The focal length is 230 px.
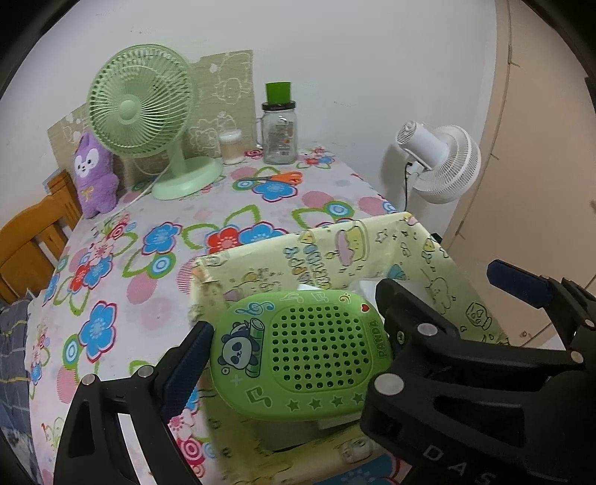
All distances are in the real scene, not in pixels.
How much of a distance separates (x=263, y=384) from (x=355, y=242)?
5.57 inches

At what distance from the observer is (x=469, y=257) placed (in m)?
1.070

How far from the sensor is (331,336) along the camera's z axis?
0.109m

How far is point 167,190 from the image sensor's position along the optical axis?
0.406 meters

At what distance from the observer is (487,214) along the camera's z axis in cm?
86.2

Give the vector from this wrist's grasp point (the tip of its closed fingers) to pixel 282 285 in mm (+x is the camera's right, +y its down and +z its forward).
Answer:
(-16, -14, 68)

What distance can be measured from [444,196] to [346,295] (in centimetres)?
65.3

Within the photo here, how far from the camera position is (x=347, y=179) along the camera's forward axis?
0.438 m

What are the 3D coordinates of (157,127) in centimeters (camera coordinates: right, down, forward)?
(-23.3, -21.8, 27.3)

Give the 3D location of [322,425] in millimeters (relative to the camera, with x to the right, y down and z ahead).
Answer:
(15, 117, 133)

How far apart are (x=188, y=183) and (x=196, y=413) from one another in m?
0.414

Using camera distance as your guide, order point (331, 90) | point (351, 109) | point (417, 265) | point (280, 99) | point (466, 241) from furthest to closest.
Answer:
1. point (466, 241)
2. point (351, 109)
3. point (331, 90)
4. point (280, 99)
5. point (417, 265)

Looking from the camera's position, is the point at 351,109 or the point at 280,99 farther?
the point at 351,109

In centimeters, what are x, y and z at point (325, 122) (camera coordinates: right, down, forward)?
(7.2, -40.4, 58.2)

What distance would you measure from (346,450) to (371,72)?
791mm

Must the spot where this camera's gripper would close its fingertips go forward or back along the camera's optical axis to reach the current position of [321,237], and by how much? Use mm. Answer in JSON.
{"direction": "forward", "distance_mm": 51}

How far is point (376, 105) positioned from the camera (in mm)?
579

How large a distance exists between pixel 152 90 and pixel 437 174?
0.740 m

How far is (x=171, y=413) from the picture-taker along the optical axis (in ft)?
0.199

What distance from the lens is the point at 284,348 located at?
105mm

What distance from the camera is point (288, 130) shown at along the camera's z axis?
1.417 ft

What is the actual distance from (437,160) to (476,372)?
28.48 inches

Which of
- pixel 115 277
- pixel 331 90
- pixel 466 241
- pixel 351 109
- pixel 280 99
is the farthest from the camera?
pixel 466 241

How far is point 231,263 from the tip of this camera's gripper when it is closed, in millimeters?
70

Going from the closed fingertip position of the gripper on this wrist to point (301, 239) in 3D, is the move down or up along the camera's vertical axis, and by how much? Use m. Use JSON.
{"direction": "up", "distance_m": 0.051}

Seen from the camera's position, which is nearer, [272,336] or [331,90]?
[272,336]

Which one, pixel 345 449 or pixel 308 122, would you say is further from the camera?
pixel 308 122
